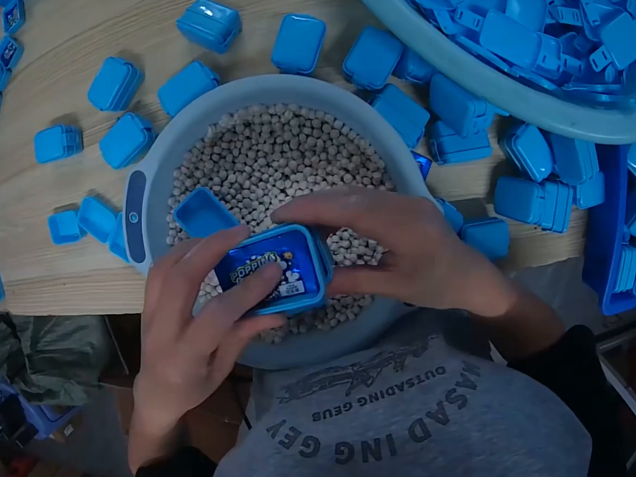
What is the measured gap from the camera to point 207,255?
0.162m

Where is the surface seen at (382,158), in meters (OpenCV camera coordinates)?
(0.057, -0.068, 0.278)

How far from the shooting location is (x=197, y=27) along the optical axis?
0.881ft

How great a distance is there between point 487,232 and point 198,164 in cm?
29.4

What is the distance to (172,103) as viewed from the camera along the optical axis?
0.913 feet

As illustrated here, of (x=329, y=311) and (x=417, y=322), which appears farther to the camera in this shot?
(x=329, y=311)

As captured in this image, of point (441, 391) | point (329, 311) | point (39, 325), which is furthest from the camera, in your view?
point (39, 325)

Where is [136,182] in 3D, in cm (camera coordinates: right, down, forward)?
(-15.8, -5.1, 26.0)

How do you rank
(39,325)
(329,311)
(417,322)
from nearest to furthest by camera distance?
(417,322), (329,311), (39,325)

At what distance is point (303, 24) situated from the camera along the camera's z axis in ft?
0.867

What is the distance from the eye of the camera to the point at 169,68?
1.021 feet

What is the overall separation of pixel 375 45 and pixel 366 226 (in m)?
0.199

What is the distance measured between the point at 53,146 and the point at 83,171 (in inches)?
2.33

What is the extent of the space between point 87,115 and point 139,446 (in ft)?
1.268

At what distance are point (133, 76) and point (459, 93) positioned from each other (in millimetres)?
321

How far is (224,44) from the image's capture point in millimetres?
282

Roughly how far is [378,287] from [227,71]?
0.897 ft

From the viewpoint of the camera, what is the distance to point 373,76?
0.277 m

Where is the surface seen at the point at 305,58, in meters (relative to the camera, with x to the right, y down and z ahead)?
(-0.006, -0.165, 0.276)

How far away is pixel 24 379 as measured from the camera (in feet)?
2.220

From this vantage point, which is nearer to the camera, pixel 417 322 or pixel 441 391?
pixel 441 391

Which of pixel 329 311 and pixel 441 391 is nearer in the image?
pixel 441 391

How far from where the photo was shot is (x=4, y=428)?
807mm
